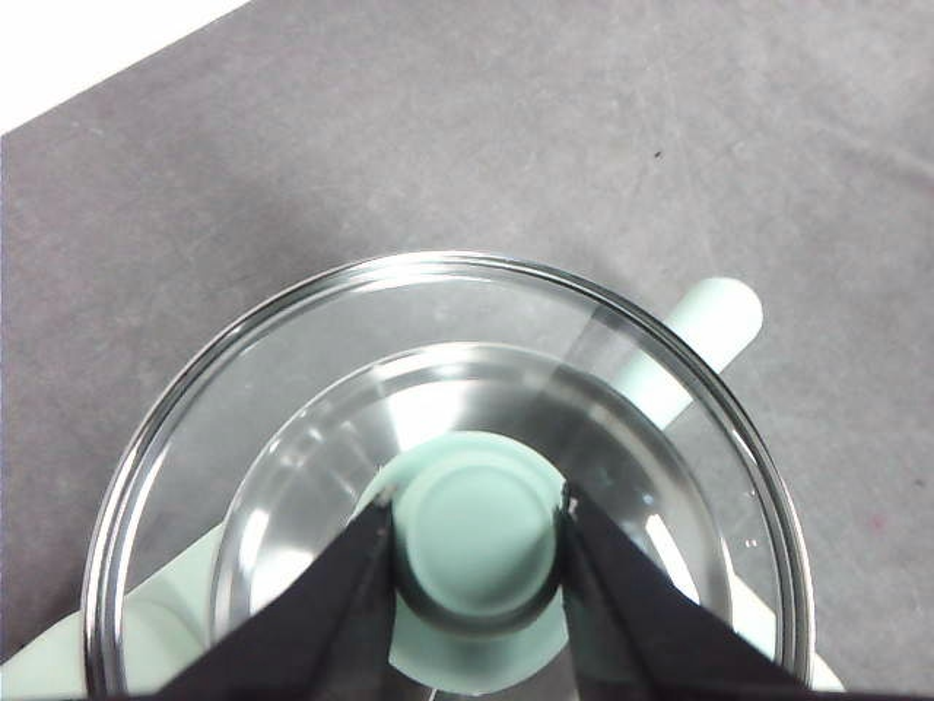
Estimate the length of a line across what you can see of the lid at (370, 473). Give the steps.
Physical size: about 15.0 cm
Endpoints: (117, 471), (776, 478)
Size in pixels = sqrt((776 - 117)^2 + (478 - 471)^2) = 659 px
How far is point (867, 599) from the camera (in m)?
0.340
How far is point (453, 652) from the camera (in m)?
0.113
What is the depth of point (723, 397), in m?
0.163
